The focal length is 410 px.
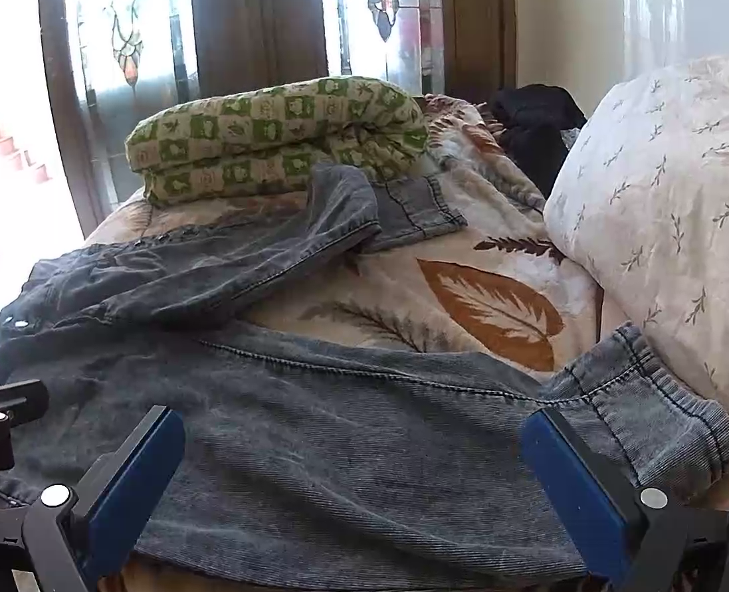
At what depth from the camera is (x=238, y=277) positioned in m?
0.351

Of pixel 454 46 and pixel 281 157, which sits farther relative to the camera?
pixel 454 46

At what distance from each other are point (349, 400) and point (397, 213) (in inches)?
11.73

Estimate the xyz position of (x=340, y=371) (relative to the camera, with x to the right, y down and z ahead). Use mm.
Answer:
(-16, 52, 277)

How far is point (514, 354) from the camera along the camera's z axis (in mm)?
315

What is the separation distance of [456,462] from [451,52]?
1.199 metres

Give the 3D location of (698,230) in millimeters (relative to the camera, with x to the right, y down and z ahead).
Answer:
(220, -42, 200)

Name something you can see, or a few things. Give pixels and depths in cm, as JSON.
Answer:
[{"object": "cuff", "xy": [666, 406], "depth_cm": 20.2}]

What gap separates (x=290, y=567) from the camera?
0.167 m

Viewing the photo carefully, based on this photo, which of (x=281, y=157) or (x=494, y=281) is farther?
(x=281, y=157)

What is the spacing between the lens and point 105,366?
0.903ft

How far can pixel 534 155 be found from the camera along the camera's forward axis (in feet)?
1.680

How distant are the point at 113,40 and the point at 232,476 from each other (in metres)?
1.462

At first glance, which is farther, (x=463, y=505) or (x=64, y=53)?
(x=64, y=53)

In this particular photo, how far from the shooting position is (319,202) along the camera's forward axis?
46.0 centimetres

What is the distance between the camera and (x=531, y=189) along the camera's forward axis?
0.503m

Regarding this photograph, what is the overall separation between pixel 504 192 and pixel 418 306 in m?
0.288

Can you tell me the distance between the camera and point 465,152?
64.4 cm
